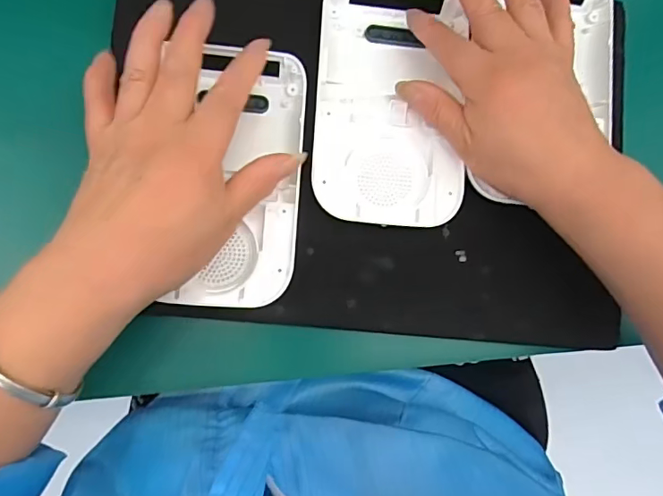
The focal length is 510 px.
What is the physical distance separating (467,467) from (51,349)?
20.4 cm

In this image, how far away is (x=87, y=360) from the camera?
241mm

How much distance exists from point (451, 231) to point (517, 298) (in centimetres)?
6.2

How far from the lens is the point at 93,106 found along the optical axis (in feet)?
0.88

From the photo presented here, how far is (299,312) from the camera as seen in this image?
31.6 cm

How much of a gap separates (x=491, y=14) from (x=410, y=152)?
91 millimetres

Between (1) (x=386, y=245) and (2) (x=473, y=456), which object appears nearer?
(2) (x=473, y=456)

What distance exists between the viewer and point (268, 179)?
0.913ft

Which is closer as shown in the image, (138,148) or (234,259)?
(138,148)

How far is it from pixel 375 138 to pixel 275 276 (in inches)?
4.32

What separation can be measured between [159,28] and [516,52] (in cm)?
19.6

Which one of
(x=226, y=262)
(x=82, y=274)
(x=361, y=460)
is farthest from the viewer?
(x=226, y=262)

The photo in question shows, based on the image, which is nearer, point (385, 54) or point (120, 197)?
point (120, 197)

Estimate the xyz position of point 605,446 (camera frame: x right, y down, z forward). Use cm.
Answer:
(26.4, 19.2, 49.0)

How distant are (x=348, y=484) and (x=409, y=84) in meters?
0.23

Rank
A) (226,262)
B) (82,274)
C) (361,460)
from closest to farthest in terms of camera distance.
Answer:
(82,274) → (361,460) → (226,262)

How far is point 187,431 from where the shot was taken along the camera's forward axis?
0.833 feet

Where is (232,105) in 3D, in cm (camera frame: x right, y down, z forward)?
(-5.2, -7.6, 26.8)

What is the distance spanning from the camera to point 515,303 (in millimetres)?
333

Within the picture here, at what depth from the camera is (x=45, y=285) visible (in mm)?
230

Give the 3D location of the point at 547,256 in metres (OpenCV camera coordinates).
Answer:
(0.142, 0.005, 0.333)

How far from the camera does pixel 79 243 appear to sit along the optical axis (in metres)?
0.24

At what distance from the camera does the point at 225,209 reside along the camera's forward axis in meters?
0.26
